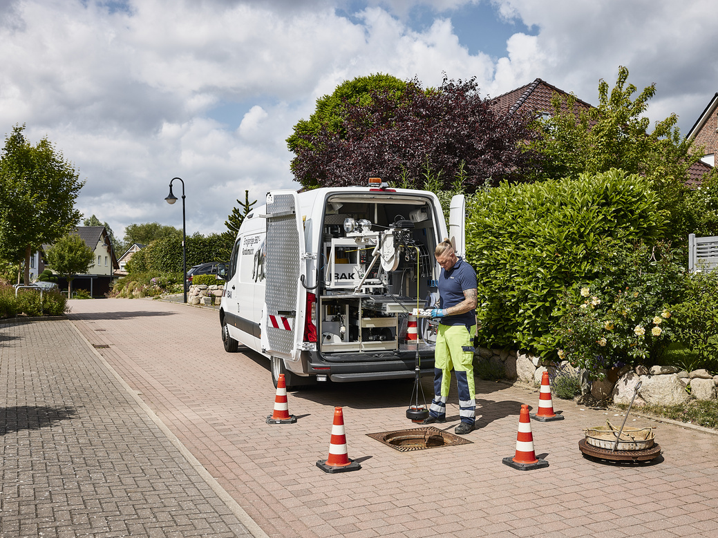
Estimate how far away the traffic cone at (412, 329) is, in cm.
830.5
